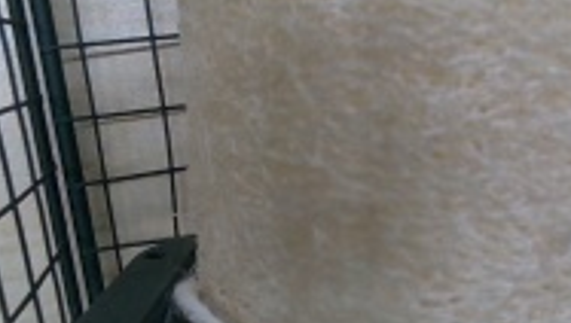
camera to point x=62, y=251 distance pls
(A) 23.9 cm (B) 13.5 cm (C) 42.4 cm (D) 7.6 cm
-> B
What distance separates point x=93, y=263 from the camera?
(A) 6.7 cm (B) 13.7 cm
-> B
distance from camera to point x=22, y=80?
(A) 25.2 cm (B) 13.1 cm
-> B
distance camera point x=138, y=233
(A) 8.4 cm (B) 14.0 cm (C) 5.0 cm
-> B
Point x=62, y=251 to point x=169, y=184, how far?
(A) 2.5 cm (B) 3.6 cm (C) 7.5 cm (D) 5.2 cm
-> A
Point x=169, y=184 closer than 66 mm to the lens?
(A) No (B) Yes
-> A
